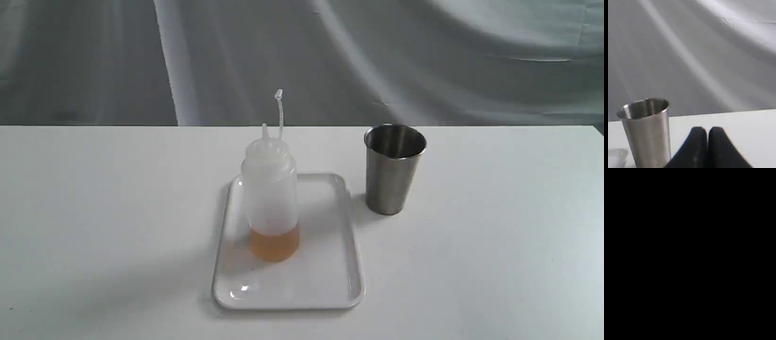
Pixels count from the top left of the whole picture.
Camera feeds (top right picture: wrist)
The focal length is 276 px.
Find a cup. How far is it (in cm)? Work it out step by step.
Position in the image: (646, 135)
Edges: (629, 144), (669, 130)
Apparent size = √((669 − 629)² + (144 − 130)²) = 42 px
True size ≈ 7.1 cm
Depth = focal length × true size ÷ apparent size = 276 × 7.1 ÷ 42 = 46.7 cm
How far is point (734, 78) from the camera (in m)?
1.192
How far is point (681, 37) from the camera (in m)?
1.156
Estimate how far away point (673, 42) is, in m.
1.152
